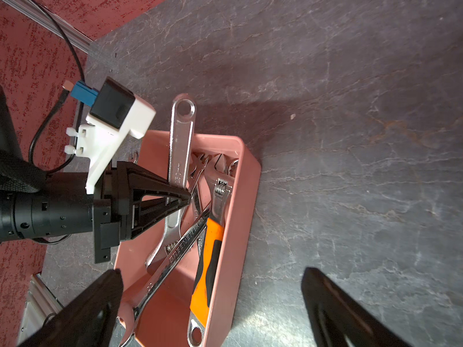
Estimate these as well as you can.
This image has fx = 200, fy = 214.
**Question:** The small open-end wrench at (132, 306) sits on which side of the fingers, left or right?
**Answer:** Left

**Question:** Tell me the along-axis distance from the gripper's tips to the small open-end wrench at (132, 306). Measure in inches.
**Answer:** Approximately 3.2 in

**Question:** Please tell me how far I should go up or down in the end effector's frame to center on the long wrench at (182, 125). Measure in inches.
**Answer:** 1.4 in up

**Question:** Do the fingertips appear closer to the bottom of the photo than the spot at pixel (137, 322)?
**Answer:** No

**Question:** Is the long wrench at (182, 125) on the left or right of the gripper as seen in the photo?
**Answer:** Left

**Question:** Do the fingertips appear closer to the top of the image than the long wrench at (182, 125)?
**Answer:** No

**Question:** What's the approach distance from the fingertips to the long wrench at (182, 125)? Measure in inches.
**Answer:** Approximately 5.4 in

